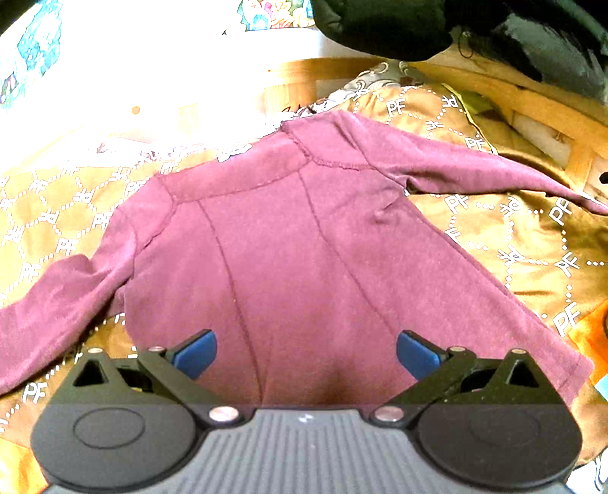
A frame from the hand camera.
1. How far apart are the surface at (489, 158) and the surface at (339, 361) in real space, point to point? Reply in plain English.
approx 31.2cm
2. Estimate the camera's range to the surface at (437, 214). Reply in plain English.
29.2cm.
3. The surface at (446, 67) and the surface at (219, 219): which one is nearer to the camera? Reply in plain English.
Should be the surface at (219, 219).
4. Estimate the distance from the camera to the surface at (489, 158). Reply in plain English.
Close to 28.8cm.
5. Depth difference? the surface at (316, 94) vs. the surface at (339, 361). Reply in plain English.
34.5cm.
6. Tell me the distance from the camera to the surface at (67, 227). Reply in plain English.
I'd say 30.1cm.
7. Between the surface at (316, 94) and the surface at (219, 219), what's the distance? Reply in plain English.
Looks like 41.2cm.
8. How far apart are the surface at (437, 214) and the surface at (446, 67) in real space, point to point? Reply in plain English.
The distance is about 43.9cm.
